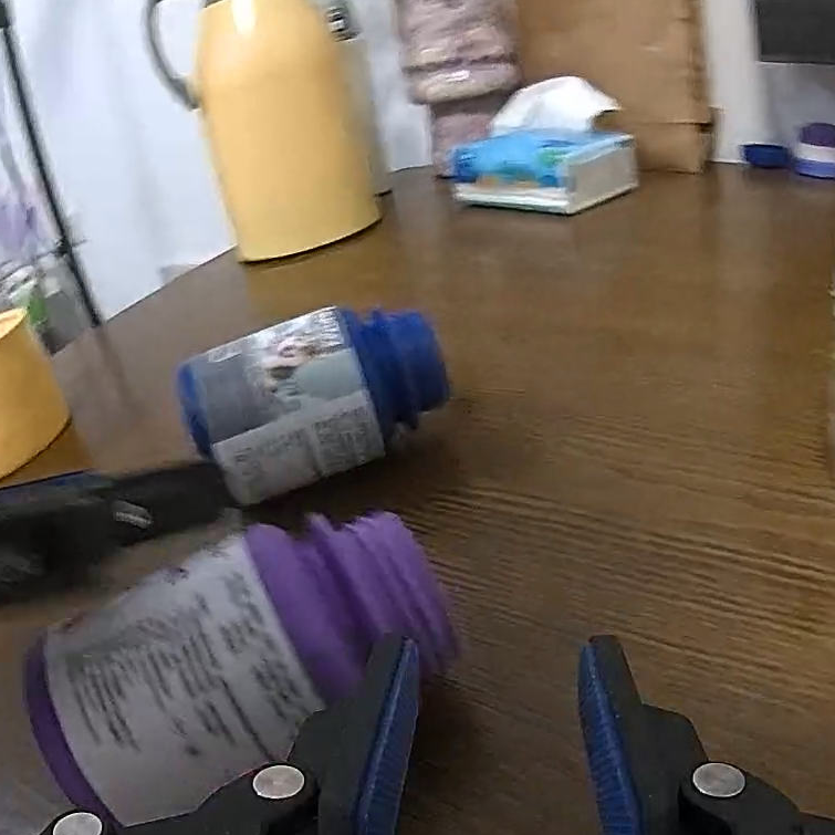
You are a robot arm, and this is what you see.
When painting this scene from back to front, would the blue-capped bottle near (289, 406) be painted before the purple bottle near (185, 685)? yes
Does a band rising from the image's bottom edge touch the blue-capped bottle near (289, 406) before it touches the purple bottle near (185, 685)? no
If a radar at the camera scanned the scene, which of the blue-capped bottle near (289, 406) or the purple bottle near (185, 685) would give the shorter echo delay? the purple bottle
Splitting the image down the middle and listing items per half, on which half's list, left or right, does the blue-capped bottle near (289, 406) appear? left
